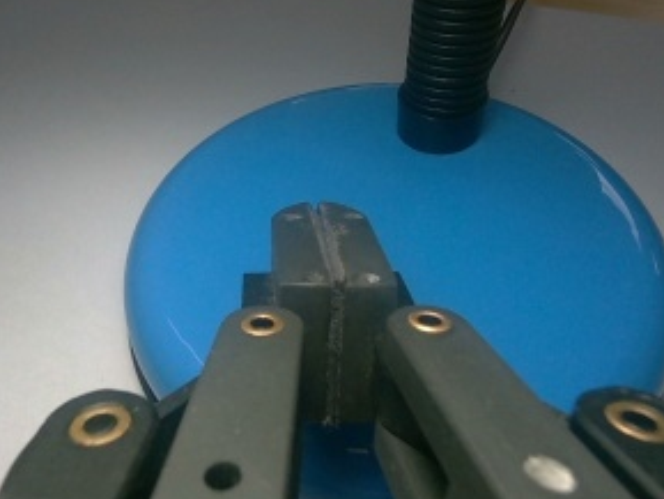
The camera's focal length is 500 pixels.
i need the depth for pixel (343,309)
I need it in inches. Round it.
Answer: 3 in
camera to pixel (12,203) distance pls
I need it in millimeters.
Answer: 173 mm
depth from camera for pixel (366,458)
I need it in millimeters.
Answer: 88 mm
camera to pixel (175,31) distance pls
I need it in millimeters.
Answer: 265 mm
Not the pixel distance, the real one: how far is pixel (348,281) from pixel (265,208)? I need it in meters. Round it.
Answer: 0.06 m
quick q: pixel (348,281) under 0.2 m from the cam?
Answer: yep
